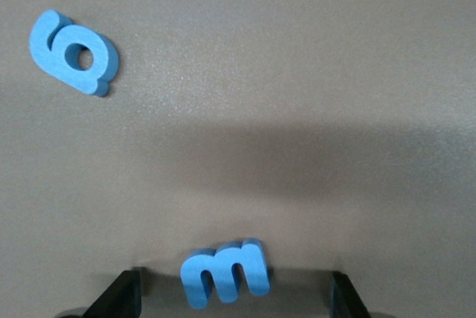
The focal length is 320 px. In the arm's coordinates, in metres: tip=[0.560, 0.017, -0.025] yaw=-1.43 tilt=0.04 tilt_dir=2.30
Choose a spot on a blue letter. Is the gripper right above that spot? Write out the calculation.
Blue letter: at (227, 272)
Going straight down, the gripper lands at: (235, 288)
Error right in the picture ≈ -0.001 m
Error up in the picture ≈ 0.019 m
Picture right, in the arm's axes = (cos(yaw), sin(yaw)) = (cos(-1.43), sin(-1.43)) = (0.140, -0.990)
Picture up, in the arm's axes = (-sin(yaw), cos(yaw)) = (0.990, 0.140)
Move = error right · picture right + error up · picture up = -0.001 · (0.140, -0.990) + 0.019 · (0.990, 0.140) = (0.019, 0.004) m
Goal = tip + move = (0.560, 0.017) + (0.019, 0.004) = (0.579, 0.021) m
Length of the move = √(0.019² + 0.004²) = 0.019 m
Lined up (within 0.02 m)? 0.019 < 0.02, so yes
